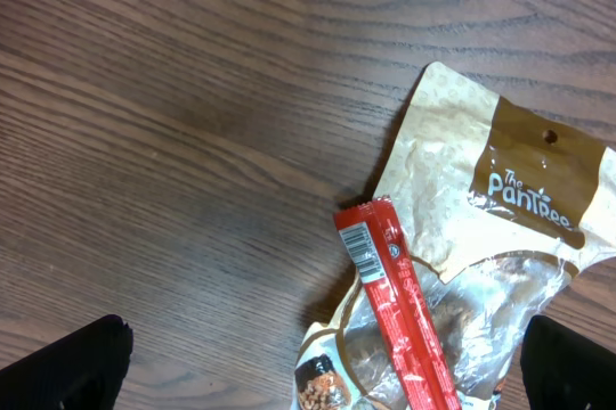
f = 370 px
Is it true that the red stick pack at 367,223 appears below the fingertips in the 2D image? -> No.
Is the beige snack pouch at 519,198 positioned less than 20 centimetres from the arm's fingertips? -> yes
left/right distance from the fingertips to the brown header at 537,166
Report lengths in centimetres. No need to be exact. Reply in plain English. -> Centering the tool tip on the brown header at 537,166 calls for a sideways translation of 12 centimetres right.
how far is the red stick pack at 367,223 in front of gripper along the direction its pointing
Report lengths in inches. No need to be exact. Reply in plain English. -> Along the tool axis, the red stick pack at 367,223 sits beyond the tool tip by 4 inches.
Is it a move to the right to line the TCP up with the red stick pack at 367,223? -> yes
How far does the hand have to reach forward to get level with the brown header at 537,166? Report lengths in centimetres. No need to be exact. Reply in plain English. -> The remaining forward travel before the fingers are even with the brown header at 537,166 is 11 centimetres.
